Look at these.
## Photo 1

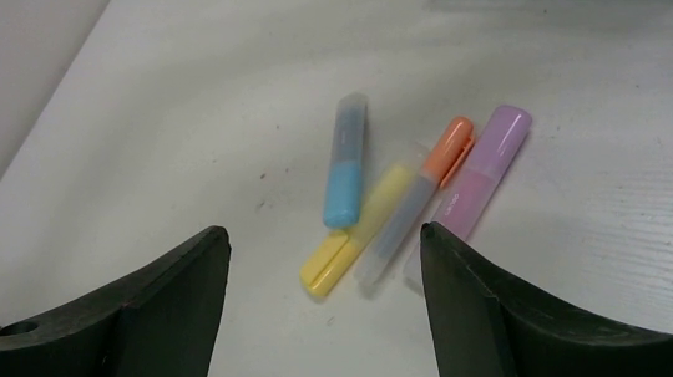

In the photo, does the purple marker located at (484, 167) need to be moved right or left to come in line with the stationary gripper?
left

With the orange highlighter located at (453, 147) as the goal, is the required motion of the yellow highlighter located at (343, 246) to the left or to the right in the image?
right

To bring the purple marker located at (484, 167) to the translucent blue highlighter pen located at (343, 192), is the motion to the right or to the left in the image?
left

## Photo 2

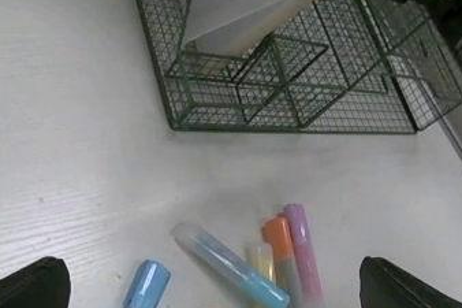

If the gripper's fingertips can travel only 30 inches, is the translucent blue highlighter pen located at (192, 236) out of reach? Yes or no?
no

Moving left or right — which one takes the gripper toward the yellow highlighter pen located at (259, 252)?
right

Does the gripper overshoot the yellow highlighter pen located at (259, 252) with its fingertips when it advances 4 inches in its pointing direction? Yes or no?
no

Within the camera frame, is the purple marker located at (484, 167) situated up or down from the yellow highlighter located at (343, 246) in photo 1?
up

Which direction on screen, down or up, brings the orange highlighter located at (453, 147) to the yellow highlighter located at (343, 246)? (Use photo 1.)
down

